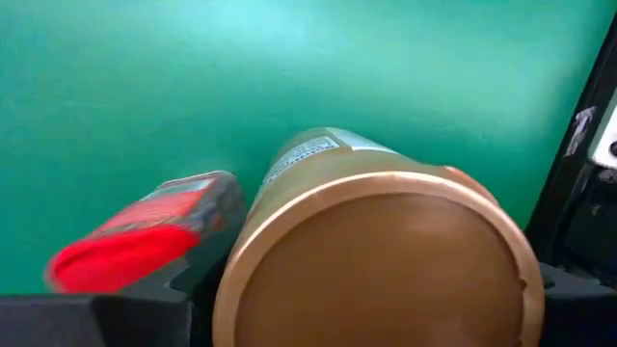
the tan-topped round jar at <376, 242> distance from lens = 0.06 meters
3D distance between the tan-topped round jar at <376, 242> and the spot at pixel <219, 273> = 0.04 meters
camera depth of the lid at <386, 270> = 0.06 meters
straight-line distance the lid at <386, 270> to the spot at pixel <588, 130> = 0.18 meters
